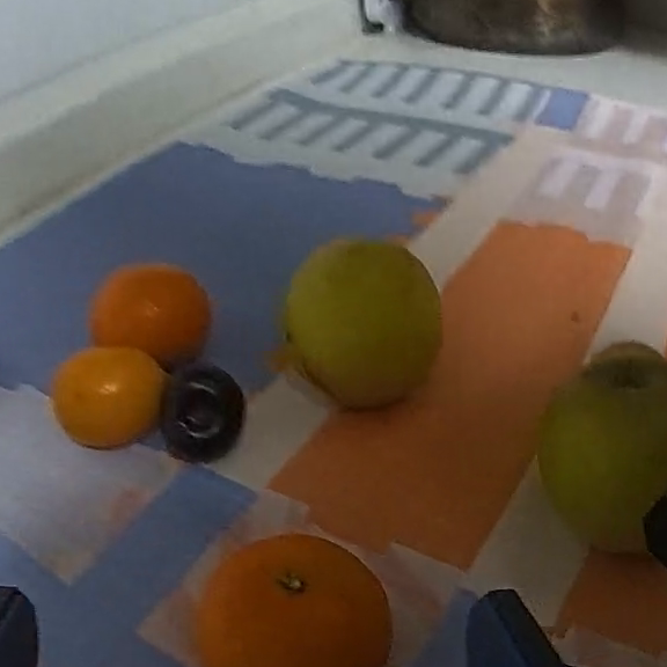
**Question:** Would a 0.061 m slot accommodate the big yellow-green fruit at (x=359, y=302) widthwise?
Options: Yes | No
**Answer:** Yes

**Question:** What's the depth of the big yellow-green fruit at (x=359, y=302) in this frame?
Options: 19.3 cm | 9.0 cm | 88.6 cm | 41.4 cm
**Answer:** 19.3 cm

